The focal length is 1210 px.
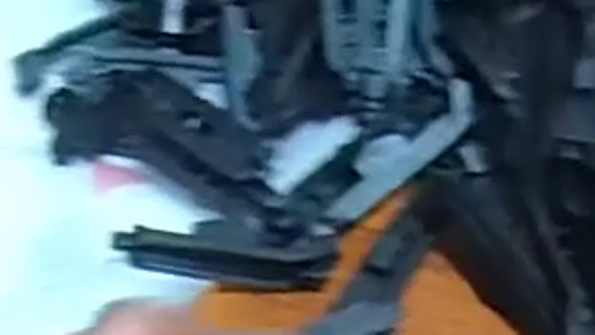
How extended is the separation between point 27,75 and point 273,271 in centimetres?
12.9

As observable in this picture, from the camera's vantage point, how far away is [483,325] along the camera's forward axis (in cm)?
40.3

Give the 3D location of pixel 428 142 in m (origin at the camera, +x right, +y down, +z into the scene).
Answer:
(0.047, -0.009, 0.431)

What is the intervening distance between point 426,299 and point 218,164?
8.6 centimetres

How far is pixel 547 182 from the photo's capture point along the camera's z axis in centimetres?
41.5

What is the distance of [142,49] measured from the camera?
0.474m

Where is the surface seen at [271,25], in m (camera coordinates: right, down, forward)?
(-0.010, -0.053, 0.452)

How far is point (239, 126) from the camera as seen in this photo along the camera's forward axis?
1.420 feet

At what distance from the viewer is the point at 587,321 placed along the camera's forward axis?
38.0 cm

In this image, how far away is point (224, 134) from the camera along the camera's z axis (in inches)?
17.02

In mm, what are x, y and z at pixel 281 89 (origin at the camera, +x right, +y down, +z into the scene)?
(-6, -28, 441)

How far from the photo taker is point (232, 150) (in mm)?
429

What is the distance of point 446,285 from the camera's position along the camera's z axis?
413 millimetres

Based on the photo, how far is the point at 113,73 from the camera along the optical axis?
45.7 centimetres

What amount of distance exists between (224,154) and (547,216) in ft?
0.373

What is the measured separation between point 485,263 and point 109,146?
14.2 centimetres

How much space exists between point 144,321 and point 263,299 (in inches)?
4.47
